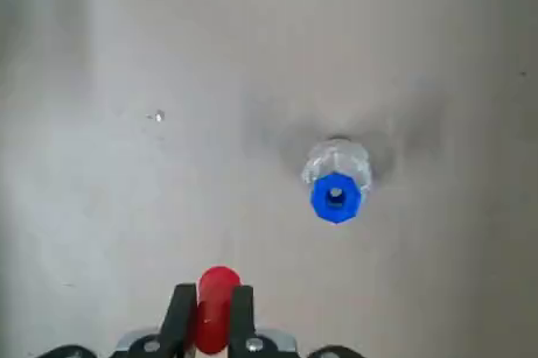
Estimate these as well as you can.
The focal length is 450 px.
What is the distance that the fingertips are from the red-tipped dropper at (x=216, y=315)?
1.5 centimeters
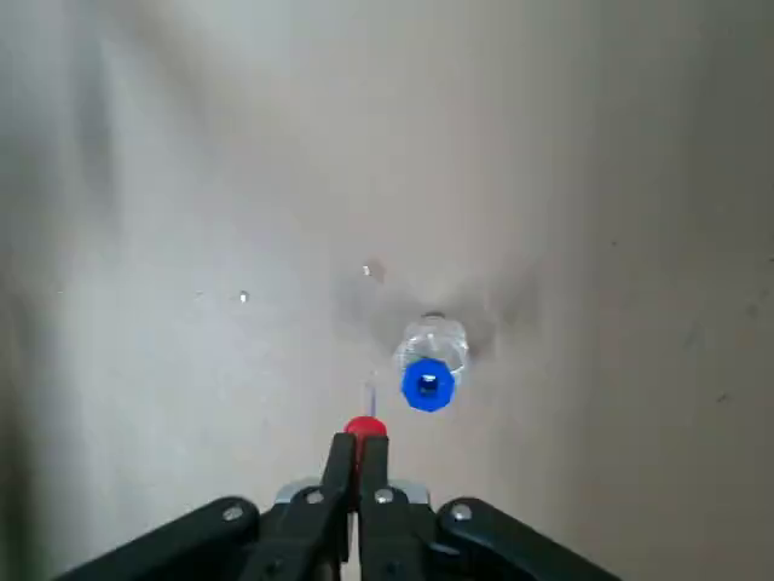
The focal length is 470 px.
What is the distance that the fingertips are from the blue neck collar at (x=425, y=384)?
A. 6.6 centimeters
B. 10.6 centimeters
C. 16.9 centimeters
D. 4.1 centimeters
C.
